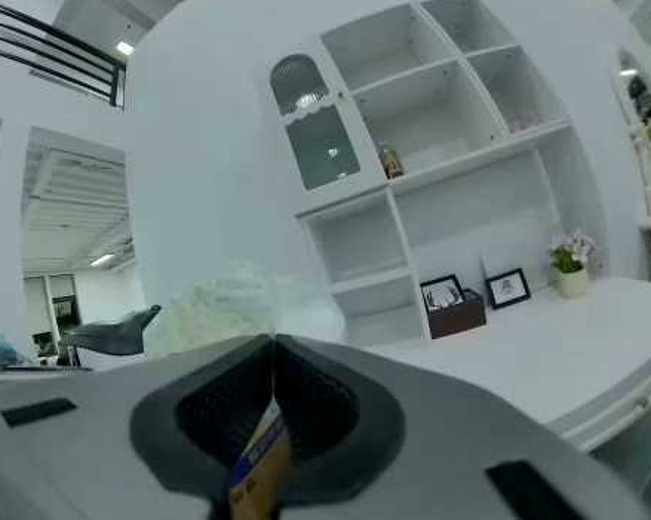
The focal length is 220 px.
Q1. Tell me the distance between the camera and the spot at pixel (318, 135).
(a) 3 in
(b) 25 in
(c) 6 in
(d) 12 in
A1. b

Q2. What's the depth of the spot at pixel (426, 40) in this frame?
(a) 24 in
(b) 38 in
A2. a

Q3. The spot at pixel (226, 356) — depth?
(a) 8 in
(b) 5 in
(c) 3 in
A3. c

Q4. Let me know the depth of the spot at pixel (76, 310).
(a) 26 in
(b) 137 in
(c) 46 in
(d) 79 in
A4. b

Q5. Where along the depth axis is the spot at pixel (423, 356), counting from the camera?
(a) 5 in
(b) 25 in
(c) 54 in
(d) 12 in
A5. b

